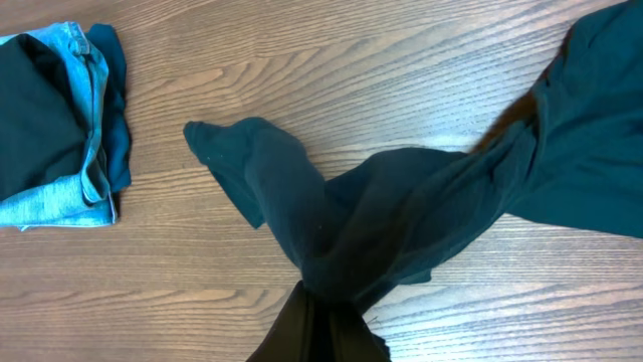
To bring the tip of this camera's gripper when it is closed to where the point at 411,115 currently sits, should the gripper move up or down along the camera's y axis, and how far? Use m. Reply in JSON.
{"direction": "up", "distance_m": 0.107}

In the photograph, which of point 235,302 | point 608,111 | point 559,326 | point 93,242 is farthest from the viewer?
point 93,242

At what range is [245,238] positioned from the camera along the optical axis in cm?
41.2

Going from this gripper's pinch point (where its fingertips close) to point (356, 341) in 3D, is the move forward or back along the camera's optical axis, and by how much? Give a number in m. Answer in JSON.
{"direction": "back", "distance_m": 0.035}

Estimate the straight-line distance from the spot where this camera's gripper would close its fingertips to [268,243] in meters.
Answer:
0.319

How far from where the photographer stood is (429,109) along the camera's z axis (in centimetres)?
35.4

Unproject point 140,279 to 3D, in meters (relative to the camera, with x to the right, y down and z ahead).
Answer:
(-0.256, 0.136, 0.454)

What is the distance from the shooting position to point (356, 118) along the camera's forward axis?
37.4 centimetres

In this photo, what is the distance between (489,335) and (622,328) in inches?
4.66

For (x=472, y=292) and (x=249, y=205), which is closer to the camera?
(x=472, y=292)

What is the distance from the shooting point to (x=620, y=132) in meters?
0.301

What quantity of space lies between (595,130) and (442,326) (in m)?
0.246

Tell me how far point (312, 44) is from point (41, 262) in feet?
1.721

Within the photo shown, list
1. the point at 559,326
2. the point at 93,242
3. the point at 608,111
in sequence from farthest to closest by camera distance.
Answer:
the point at 93,242, the point at 559,326, the point at 608,111

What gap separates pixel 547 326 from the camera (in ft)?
1.080

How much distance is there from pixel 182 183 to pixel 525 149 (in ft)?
1.321

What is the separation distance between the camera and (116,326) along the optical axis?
467 mm

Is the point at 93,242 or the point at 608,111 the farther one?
the point at 93,242

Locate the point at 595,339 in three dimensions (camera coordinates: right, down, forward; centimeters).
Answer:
(26.9, 15.5, 31.9)

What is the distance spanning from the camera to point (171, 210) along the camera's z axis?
17.30 inches

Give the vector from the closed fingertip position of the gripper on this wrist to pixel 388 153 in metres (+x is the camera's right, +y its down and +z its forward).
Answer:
(0.073, -0.065, 0.265)

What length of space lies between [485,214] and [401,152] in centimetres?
10.5

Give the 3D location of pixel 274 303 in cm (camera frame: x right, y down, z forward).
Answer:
(-6.0, 15.0, 40.4)

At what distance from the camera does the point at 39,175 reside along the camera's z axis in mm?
378

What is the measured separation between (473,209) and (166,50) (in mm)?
430

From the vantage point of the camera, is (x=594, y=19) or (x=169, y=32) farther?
(x=169, y=32)

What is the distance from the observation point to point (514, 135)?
0.318m
